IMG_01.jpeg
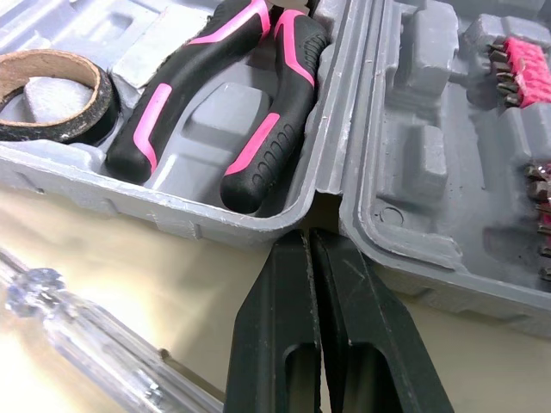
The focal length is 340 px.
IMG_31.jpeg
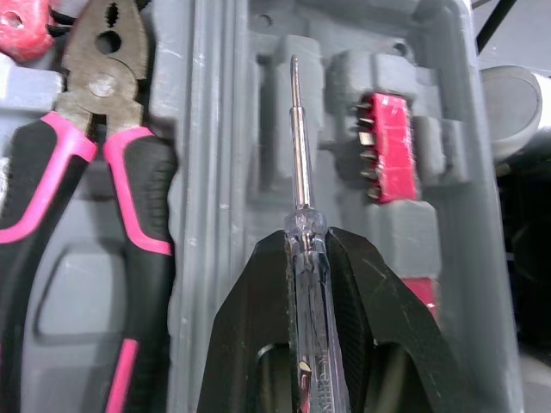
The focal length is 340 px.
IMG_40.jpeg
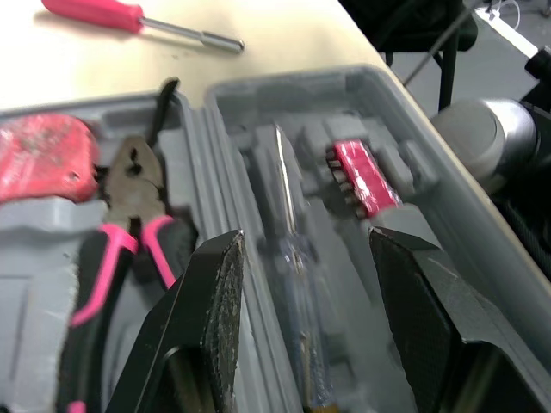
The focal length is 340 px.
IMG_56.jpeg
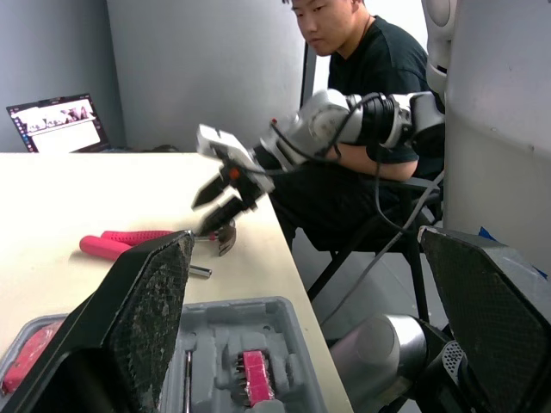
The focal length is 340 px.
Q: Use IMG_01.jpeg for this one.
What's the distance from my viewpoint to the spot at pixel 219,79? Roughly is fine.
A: Close to 133 mm.
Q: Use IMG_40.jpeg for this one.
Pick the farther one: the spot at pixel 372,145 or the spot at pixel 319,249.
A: The spot at pixel 372,145, I'd say.
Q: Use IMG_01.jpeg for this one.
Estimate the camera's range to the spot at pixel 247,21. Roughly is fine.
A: Estimated at 134 mm.
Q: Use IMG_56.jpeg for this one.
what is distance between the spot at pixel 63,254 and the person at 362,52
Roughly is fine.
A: Roughly 783 mm in a straight line.
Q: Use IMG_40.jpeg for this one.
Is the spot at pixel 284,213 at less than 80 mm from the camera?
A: No
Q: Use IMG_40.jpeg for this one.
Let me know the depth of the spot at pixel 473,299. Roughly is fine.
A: Its depth is about 62 mm.
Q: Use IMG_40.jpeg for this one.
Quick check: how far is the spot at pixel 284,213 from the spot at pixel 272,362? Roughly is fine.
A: About 65 mm, straight-line.
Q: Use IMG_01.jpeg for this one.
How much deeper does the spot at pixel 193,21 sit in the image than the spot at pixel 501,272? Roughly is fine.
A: The gap is 29 mm.
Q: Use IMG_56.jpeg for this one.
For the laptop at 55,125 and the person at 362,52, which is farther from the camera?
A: It's the laptop.
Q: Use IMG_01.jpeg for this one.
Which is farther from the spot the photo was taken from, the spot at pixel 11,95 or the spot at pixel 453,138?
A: It's the spot at pixel 453,138.
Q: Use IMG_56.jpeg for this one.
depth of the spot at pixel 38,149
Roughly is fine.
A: Close to 959 mm.
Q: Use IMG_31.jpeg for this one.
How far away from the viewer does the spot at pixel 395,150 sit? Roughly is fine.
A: About 136 mm.
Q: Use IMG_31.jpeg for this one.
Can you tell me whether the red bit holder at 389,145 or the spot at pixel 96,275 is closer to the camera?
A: The spot at pixel 96,275, by the look of it.
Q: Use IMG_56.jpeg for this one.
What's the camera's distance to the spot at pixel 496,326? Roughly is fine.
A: The spot at pixel 496,326 sits about 71 mm away.
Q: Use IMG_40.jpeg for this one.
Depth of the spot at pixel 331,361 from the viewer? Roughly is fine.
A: Depth: 127 mm.
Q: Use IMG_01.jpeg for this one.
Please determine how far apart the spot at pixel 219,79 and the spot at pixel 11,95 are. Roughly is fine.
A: Just about 72 mm.
